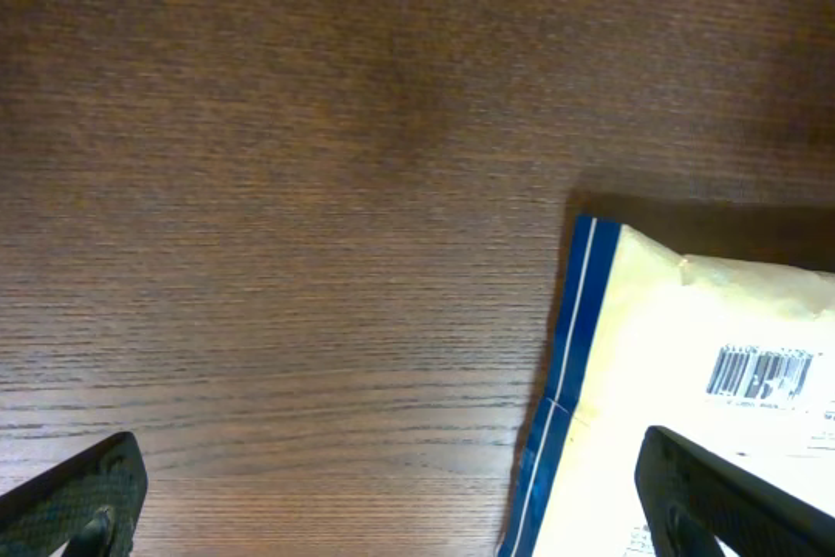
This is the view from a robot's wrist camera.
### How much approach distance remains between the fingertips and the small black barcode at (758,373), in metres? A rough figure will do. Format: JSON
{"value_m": 0.05}

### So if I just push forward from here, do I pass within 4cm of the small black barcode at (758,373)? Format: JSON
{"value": false}

